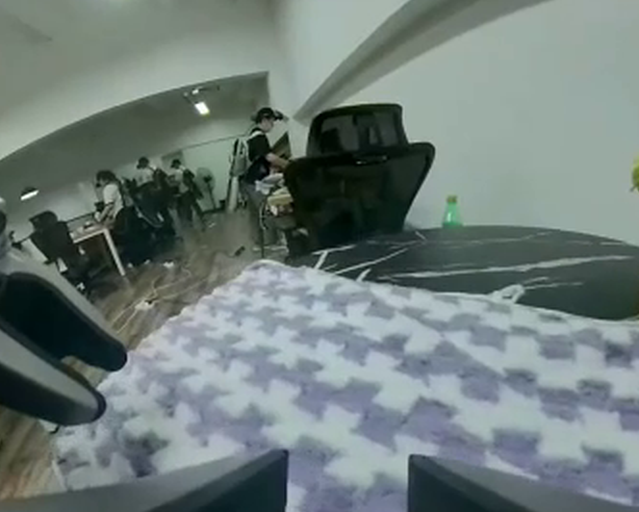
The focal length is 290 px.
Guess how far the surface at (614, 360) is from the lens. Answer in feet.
0.4 feet.
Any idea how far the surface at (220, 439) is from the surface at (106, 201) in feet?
16.2 feet.
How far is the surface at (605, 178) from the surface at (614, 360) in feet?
2.4 feet.
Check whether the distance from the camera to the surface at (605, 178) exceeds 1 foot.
Yep.
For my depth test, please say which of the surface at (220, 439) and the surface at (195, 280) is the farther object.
The surface at (195, 280).
